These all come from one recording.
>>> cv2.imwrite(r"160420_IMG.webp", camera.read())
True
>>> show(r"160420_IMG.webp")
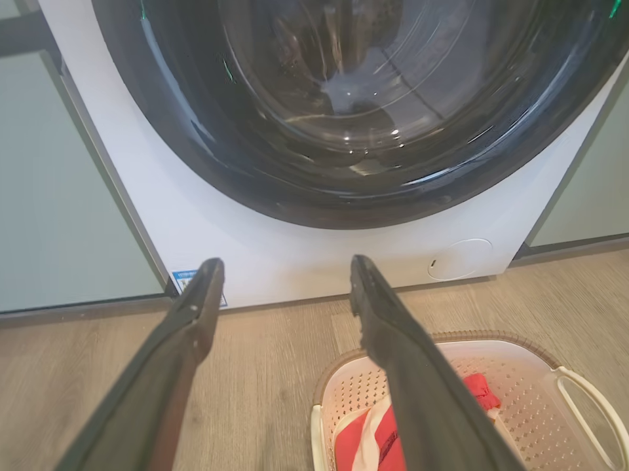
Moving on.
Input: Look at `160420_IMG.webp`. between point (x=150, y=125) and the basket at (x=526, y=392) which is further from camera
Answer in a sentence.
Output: Of point (x=150, y=125) and the basket at (x=526, y=392), the one sitting further away is the basket at (x=526, y=392).
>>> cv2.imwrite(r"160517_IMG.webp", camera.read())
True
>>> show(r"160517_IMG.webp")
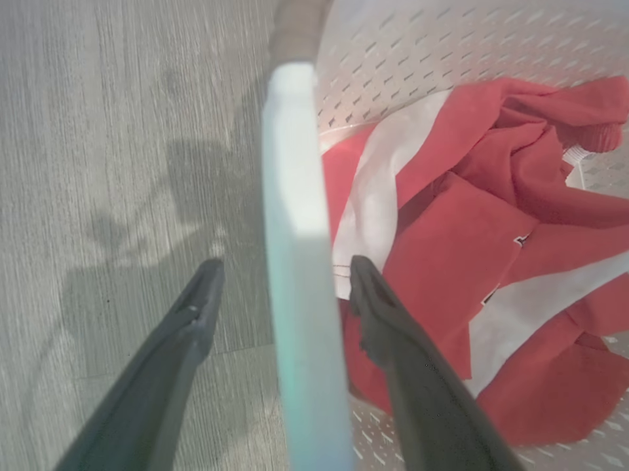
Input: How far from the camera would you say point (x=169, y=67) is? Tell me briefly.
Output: The z-distance from the camera to point (x=169, y=67) is 0.199 m.
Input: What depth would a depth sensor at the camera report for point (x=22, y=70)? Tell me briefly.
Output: Point (x=22, y=70) is at a depth of 0.178 m.
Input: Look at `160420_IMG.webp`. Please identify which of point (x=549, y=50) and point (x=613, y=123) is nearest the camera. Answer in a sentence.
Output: Of point (x=549, y=50) and point (x=613, y=123), the lower depth value goes to point (x=549, y=50).
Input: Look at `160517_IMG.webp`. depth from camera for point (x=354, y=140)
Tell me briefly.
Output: The camera sees point (x=354, y=140) at a depth of 0.192 m.
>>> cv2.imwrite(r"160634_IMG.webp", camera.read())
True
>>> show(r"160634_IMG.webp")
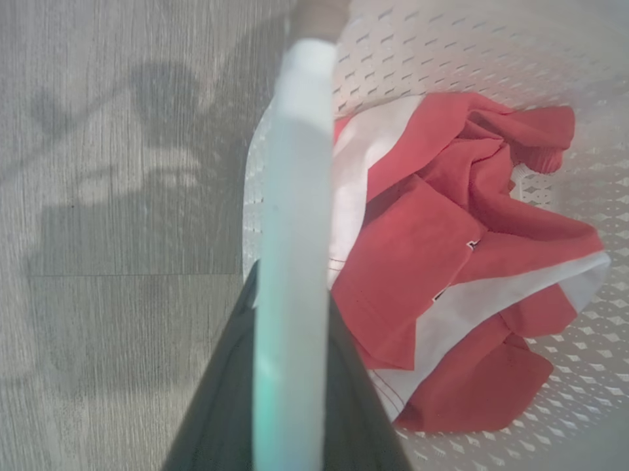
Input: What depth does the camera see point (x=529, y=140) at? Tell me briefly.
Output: The camera is separated from point (x=529, y=140) by 0.214 m.
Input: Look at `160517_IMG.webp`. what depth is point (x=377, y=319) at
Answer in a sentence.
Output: The estimated depth of point (x=377, y=319) from the camera is 0.079 m.
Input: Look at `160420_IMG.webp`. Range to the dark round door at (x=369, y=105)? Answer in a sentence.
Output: Measured from the camera, the dark round door at (x=369, y=105) is 0.366 m away.
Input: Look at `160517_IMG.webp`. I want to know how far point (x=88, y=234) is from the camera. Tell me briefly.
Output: Point (x=88, y=234) lies at roughly 0.188 m from the camera.
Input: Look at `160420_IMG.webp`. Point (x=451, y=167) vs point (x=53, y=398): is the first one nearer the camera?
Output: Yes.
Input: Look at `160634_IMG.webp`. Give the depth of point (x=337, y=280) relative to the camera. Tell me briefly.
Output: The z-distance from the camera to point (x=337, y=280) is 0.175 m.
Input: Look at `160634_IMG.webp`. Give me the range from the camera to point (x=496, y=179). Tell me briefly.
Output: Point (x=496, y=179) lies at roughly 0.197 m from the camera.
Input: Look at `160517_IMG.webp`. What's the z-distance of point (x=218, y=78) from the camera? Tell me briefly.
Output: Point (x=218, y=78) is at a depth of 0.206 m.
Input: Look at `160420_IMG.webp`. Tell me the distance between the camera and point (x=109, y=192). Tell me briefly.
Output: The z-distance from the camera to point (x=109, y=192) is 0.380 m.
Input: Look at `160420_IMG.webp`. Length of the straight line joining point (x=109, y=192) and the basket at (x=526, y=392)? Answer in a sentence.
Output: The 3D distance between point (x=109, y=192) and the basket at (x=526, y=392) comes to 0.572 m.
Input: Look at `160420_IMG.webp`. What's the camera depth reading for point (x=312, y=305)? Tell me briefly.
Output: Along the camera's viewing axis, point (x=312, y=305) is 0.619 m out.
